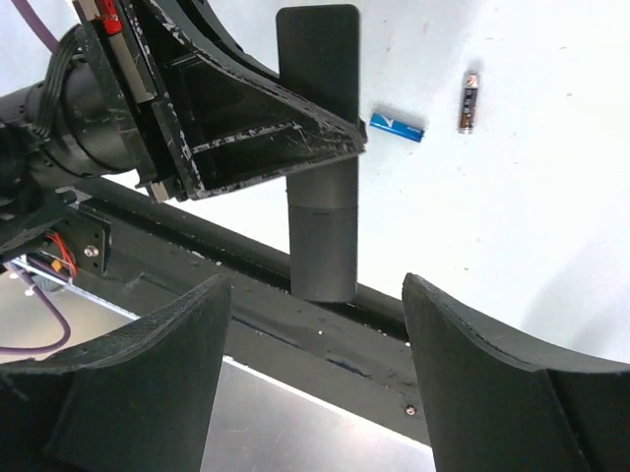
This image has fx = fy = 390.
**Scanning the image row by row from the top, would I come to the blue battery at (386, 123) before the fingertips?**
Yes.

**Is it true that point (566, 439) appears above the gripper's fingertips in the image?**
No.

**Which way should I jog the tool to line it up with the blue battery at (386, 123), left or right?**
Right.

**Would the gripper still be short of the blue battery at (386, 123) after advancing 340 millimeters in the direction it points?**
No.

